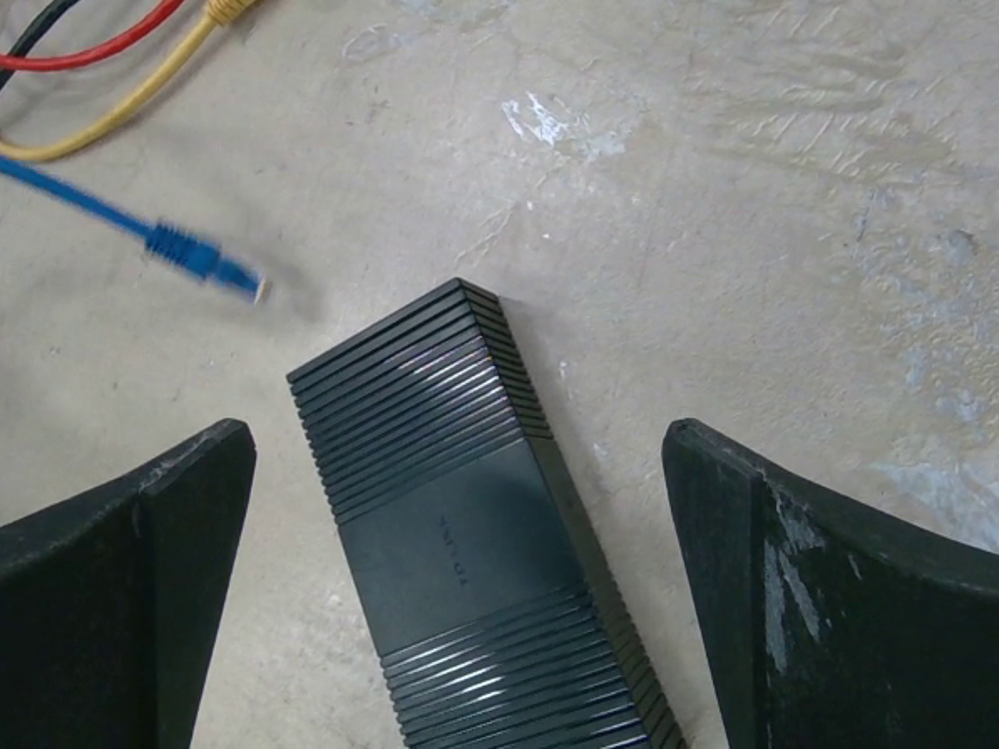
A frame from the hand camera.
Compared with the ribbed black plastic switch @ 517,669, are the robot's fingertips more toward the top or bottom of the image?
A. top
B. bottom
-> A.
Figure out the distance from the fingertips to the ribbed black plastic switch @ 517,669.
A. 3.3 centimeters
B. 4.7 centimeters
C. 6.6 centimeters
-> C.
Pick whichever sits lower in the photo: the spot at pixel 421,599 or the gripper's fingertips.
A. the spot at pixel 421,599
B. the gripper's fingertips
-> A.
